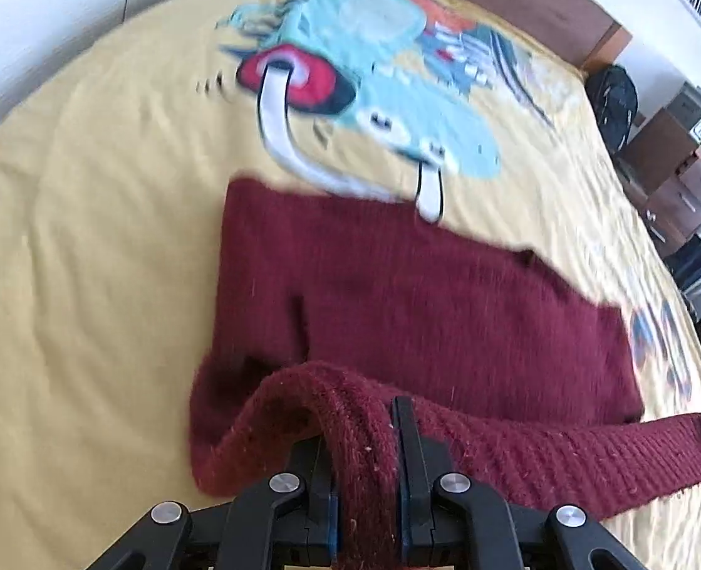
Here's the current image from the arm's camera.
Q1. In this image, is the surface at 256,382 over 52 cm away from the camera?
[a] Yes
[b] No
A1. [b]

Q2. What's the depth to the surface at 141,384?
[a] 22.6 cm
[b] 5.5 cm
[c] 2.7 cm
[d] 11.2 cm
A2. [a]

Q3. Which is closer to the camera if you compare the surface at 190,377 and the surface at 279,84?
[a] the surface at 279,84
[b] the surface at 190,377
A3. [b]

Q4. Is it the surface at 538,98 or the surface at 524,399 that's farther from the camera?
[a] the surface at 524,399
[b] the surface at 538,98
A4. [b]

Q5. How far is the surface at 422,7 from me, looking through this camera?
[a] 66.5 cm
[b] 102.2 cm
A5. [b]

